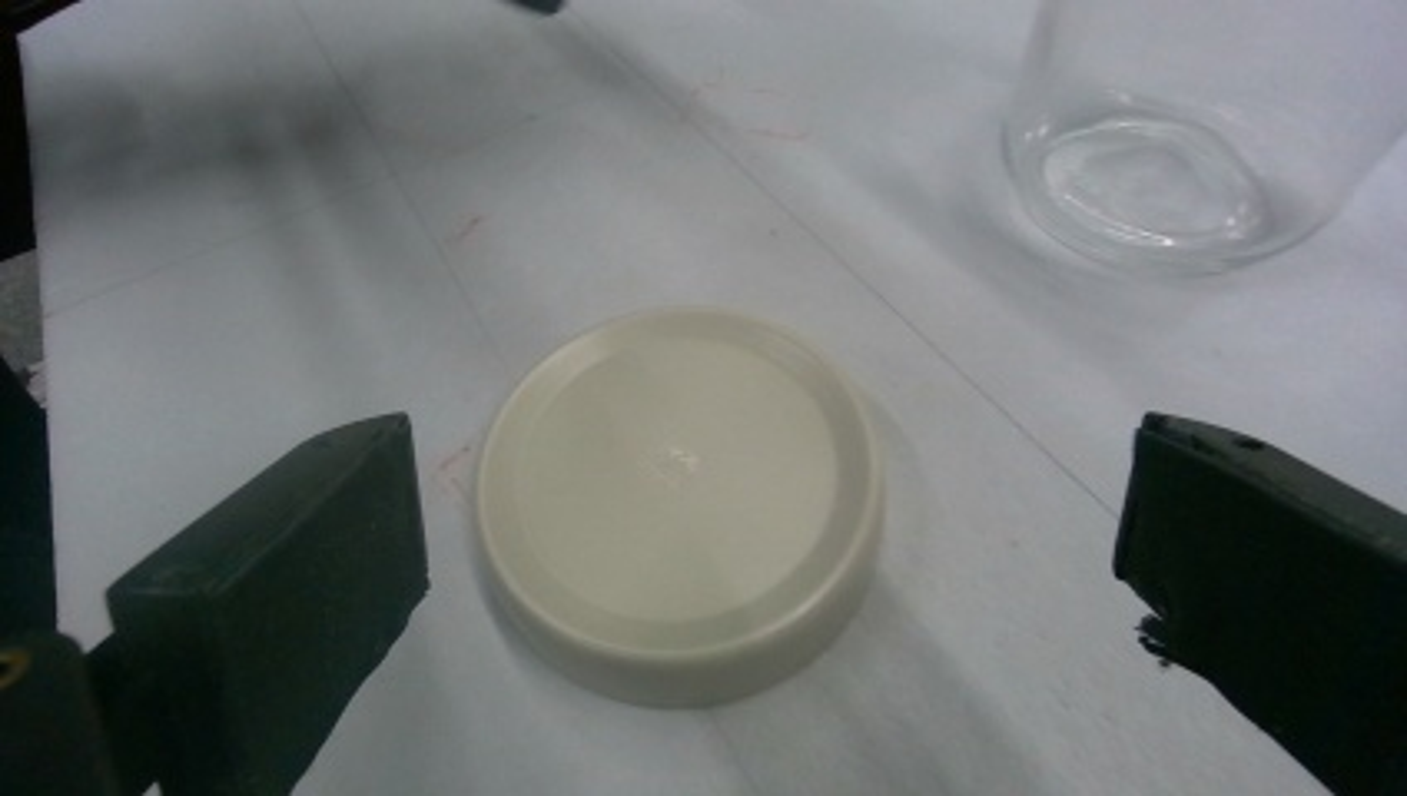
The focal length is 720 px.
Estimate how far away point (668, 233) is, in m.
0.210
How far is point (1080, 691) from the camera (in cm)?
13.2
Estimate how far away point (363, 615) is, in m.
0.073
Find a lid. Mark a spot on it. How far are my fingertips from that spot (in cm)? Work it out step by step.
Where the fingertips would meet: pixel (759, 439), depth ≈ 11.2 cm
Lid: pixel (675, 499), depth ≈ 13.9 cm
Forward = object depth − fingertip depth = 13.9 − 11.2 = 2.7 cm
Right of the fingertips ≈ -1.4 cm
Down from the fingertips ≈ 1.3 cm
Distance = √(forward² + right² + down²) = √(2.7² + (-1.4)² + 1.3²) = 3.3 cm
